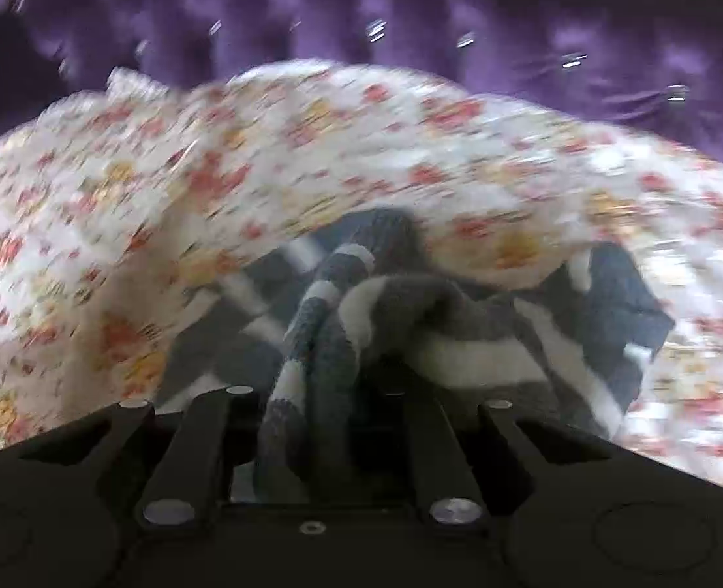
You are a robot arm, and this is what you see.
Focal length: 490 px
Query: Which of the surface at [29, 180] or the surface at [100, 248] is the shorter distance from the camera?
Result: The surface at [100, 248] is closer to the camera.
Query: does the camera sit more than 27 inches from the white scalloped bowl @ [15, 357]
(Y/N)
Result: I'd need a view that shows the white scalloped bowl, and this one doesn't.
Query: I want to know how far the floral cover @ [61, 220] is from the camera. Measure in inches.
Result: Estimated at 12.3 inches.
